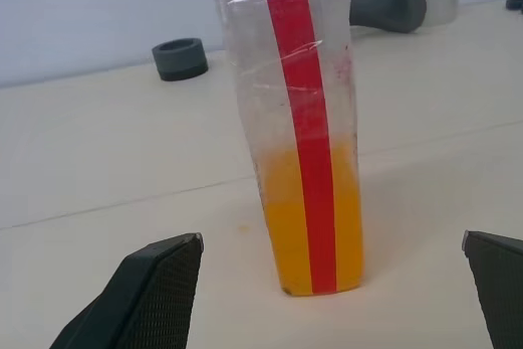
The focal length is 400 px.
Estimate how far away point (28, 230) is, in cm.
26.5
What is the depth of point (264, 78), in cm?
12.9
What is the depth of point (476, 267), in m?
0.099
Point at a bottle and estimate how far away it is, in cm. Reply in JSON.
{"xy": [286, 27], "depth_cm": 12.1}
